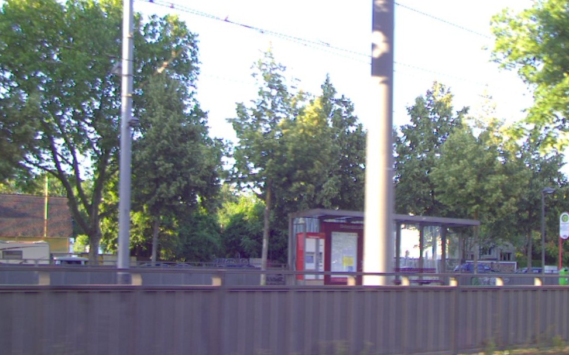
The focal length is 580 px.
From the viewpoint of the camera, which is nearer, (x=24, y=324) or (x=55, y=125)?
(x=24, y=324)

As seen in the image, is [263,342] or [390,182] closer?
[263,342]

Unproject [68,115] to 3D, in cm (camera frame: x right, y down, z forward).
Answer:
(-1284, -350, 3471)

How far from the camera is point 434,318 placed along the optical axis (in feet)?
20.3

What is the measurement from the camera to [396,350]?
5824 millimetres

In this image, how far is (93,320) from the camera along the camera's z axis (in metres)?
4.38

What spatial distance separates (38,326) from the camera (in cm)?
412

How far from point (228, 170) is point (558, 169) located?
31872 mm

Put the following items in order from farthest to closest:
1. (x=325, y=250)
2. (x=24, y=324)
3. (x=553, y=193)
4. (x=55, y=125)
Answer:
(x=553, y=193)
(x=55, y=125)
(x=325, y=250)
(x=24, y=324)

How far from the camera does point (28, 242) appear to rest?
42214 millimetres

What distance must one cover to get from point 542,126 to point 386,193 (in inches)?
217

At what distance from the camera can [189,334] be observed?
4732mm

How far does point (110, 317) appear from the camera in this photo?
14.6 ft

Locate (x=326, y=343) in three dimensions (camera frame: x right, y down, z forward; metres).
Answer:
(0.41, 1.53, 5.44)

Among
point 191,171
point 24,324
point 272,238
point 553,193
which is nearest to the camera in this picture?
point 24,324

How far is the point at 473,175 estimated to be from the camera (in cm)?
2509

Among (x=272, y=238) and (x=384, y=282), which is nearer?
(x=384, y=282)

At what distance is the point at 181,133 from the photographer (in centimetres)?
3014

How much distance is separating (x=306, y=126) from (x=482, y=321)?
485 inches

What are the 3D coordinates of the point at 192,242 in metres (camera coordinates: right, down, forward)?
(-8.22, 5.60, 51.27)

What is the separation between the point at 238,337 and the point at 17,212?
48.8m

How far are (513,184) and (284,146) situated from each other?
9352 millimetres

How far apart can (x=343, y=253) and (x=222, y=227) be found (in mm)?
38066
